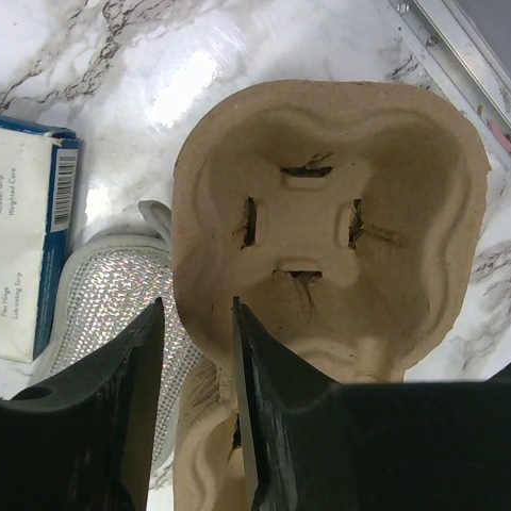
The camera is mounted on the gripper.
How much left-right adjustment before the fingers are lined up with the brown pulp cup carrier at (329, 208), in m? Number only. Count right as positive.

0.057

Work out how far the brown pulp cup carrier at (329, 208) is from the camera's viewpoint. Give it in m. Number only.

0.183

